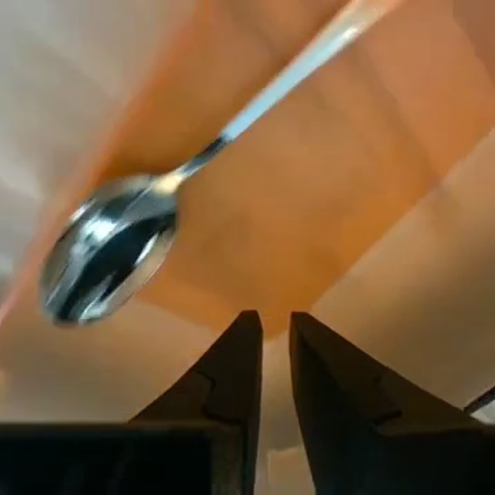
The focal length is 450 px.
In the gripper's forward direction, the gap from the tips to the spoon seen at (109, 255) measures 2.8 cm.
Relative to the gripper, the spoon seen at (109, 255) is on the left.
